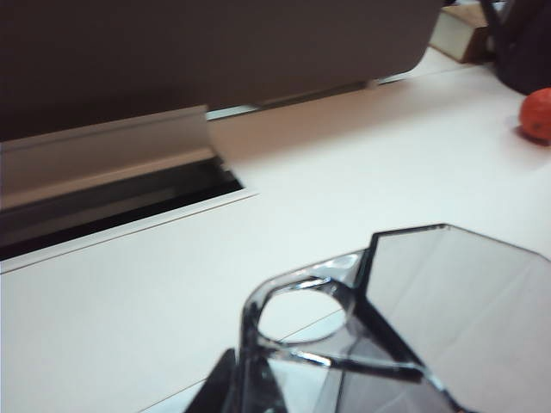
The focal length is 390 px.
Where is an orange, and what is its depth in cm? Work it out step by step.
Pixel: (535, 116)
Edge pixels: (535, 91), (535, 137)
Span in pixels = 137 - 91 = 46 px
Physical span: about 6.8 cm
Depth = focal length * physical span / span in pixels = 390 * 6.8 / 46 = 57.7 cm
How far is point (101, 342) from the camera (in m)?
0.30
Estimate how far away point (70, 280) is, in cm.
34.1
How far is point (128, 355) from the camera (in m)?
0.30
